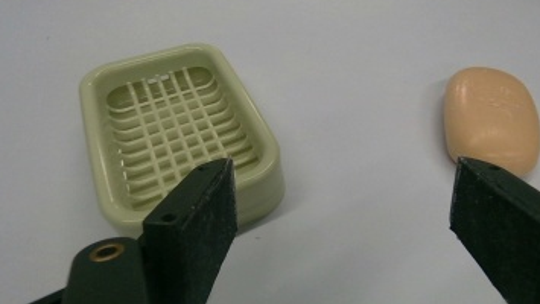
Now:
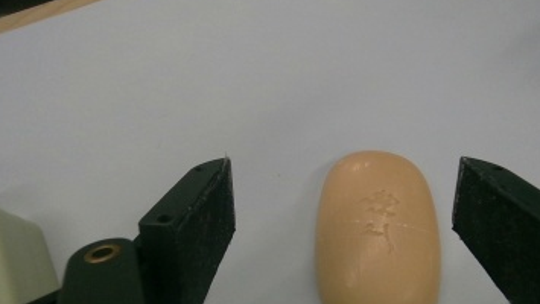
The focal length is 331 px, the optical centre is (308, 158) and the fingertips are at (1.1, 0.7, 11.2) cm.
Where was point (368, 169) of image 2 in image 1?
[482, 77]
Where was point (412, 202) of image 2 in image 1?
[519, 100]
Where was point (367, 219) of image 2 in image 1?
[486, 105]
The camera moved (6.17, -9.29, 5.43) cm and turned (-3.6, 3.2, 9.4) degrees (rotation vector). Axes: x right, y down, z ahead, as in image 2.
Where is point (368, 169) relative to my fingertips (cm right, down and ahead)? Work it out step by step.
Match in image 1: (482, 77)
Lens distortion: small
Without the rotation = (482, 77) rotated by (3.6, -3.2, -9.4) degrees = (445, 31)
Disparity in y = 31 - 169 = -138 px
Pixels from centre = 31 - 158 = -127 px
Depth = (focal length * move down - pixels from centre * move ahead) / disparity = (331 * (-9.29) - (-127) * 5.43) / (-138) = (-3074.99 - (-689.61)) / (-138) = -2385.38 / (-138) = 17.3 cm
Right of the camera = (x - centre x) * depth / focal length = (368 - 308) * 17.3 / 331 = 3.1 cm
Down from the camera = (y - centre y) * depth / focal length = (169 - 158) * 17.3 / 331 = 0.6 cm
Offset = (right, down, depth) - fingertips = (3.1, 0.6, 17.3) - (1.1, 0.7, 11.2) = (2.0, -0.1, 6.1) cm
Between the fingers? no
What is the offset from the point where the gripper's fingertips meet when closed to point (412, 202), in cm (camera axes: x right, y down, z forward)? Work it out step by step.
Match in image 1: (519, 100)
Lens distortion: small
Without the rotation = (519, 100) rotated by (3.6, -3.2, -9.4) degrees = (483, 49)
Disparity in y = 49 - 202 = -153 px
Pixels from centre = 49 - 158 = -109 px
Depth = (focal length * move down - pixels from centre * move ahead) / disparity = (331 * (-9.29) - (-109) * 5.43) / (-153) = (-3074.99 - (-591.87)) / (-153) = -2483.12 / (-153) = 16.2 cm
Right of the camera = (x - centre x) * depth / focal length = (412 - 308) * 16.2 / 331 = 5.1 cm
Down from the camera = (y - centre y) * depth / focal length = (202 - 158) * 16.2 / 331 = 2.2 cm
Offset = (right, down, depth) - fingertips = (5.1, 2.2, 16.2) - (1.1, 0.7, 11.2) = (4.0, 1.5, 5.0) cm
Between the fingers? no
